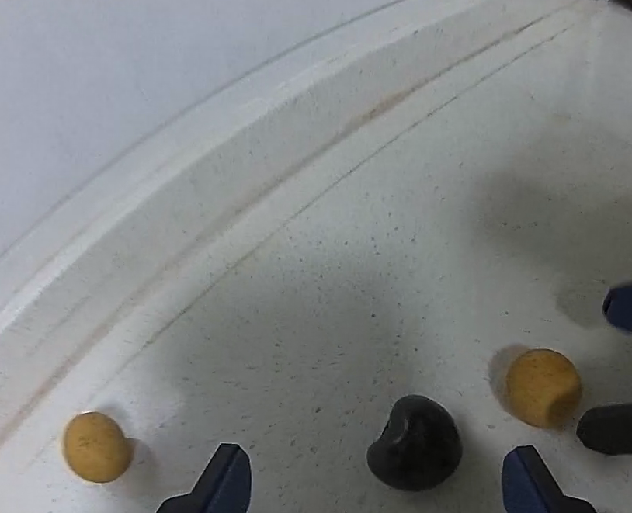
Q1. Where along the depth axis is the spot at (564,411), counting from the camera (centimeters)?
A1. 13.2 cm

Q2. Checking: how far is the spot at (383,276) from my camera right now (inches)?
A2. 8.1 in

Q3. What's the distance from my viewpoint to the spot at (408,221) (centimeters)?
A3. 22.4 cm

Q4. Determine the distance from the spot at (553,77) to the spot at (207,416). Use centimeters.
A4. 31.6 cm

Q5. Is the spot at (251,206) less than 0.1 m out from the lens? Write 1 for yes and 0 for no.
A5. 0

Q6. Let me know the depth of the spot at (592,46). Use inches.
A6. 13.3 in

